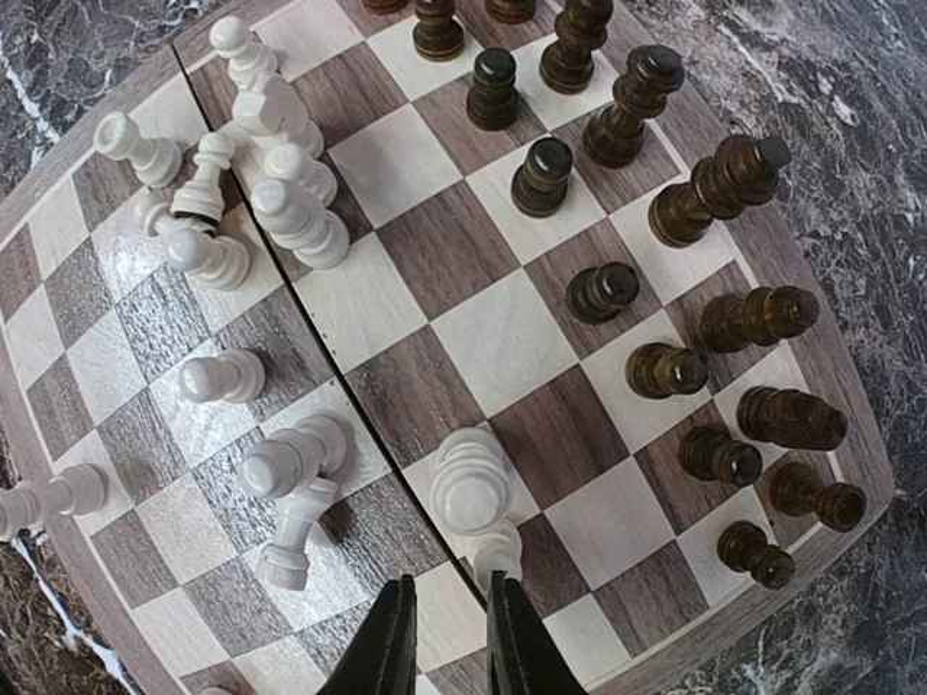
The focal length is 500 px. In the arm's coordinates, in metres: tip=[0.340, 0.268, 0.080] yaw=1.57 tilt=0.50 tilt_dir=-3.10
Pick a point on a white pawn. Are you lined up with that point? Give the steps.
White pawn: pixel (155, 158)
Spot straight below the gripper: (455, 541)
Offset right in the image: about -0.093 m
Offset up in the image: about 0.114 m
Image right, in the arm's axes = (cos(yaw), sin(yaw)) = (cos(1.57), sin(1.57)) = (0.001, 1.000)
Image up, in the arm's axes = (-sin(yaw), cos(yaw)) = (-1.000, 0.001)
Move = offset right * image right + offset up * image up = -0.093 * (0.001, 1.000) + 0.114 * (-1.000, 0.001) = (-0.114, -0.093) m
New position = tip + move = (0.340, 0.268) + (-0.114, -0.093) = (0.226, 0.175) m
Distance to move = sqrt((-0.114)^2 + (-0.093)^2) = 0.147 m
Lined up (within 0.02 m)? 0.147 >= 0.02, so no
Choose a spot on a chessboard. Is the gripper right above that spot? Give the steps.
Chessboard: pixel (439, 332)
Spot straight below the gripper: (455, 541)
Offset right in the image: about -0.004 m
Offset up in the image: about 0.058 m
Image right, in the arm's axes = (cos(yaw), sin(yaw)) = (cos(1.57), sin(1.57)) = (0.001, 1.000)
Image up, in the arm's axes = (-sin(yaw), cos(yaw)) = (-1.000, 0.001)
Move = offset right * image right + offset up * image up = -0.004 * (0.001, 1.000) + 0.058 * (-1.000, 0.001) = (-0.058, -0.004) m
New position = tip + move = (0.340, 0.268) + (-0.058, -0.004) = (0.282, 0.264) m
Distance to move = sqrt((-0.058)^2 + (-0.004)^2) = 0.058 m
Lined up (within 0.02 m)? 0.058 >= 0.02, so no
